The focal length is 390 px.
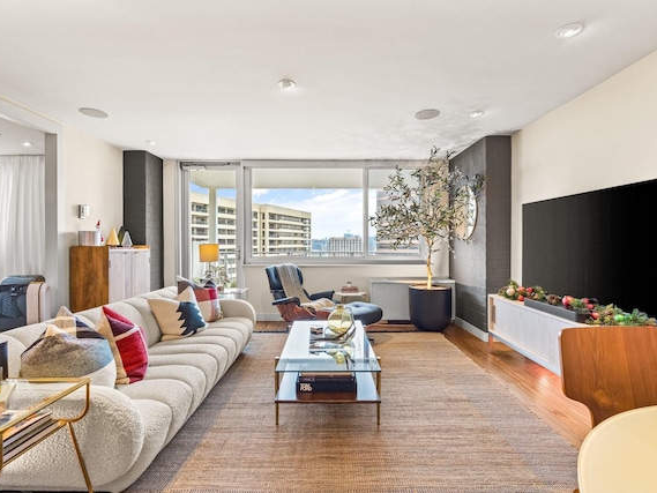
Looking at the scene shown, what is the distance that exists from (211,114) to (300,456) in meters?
3.19

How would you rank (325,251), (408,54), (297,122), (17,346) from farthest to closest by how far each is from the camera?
(325,251)
(297,122)
(408,54)
(17,346)

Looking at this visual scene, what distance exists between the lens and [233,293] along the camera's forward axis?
5307mm

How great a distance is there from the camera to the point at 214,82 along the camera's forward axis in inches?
123

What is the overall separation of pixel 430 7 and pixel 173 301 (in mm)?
2812

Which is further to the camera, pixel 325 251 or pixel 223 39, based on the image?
pixel 325 251

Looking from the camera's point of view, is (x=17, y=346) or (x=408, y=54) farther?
(x=408, y=54)

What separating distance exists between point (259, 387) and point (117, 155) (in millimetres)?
3967

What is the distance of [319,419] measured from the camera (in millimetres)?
2556

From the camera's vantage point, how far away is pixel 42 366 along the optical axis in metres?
1.74

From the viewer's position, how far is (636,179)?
286cm

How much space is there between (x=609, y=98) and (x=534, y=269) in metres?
1.60

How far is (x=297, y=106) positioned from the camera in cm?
366

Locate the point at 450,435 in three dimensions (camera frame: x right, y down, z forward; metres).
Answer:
(0.73, 1.13, 2.35)

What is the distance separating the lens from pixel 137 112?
12.6ft

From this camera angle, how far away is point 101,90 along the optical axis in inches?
130

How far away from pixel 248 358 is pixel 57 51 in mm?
2906

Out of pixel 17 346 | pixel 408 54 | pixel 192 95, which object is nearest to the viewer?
pixel 17 346

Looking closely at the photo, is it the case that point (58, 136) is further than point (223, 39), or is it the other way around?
point (58, 136)

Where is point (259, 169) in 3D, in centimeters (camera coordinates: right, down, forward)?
(-109, -122, 619)

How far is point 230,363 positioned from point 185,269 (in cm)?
346

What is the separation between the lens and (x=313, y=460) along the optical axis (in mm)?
2093

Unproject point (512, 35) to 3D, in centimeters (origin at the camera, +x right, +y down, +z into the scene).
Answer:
(113, -130, 243)
